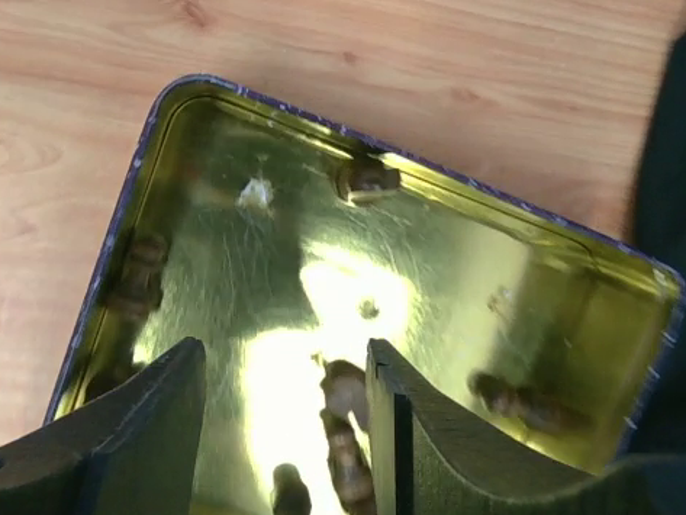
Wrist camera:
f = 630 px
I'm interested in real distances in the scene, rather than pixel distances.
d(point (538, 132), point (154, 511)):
19.7 cm
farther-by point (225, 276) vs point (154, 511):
13.1 cm
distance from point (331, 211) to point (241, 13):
7.5 cm
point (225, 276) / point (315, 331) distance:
4.0 cm
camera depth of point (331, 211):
22.8 cm
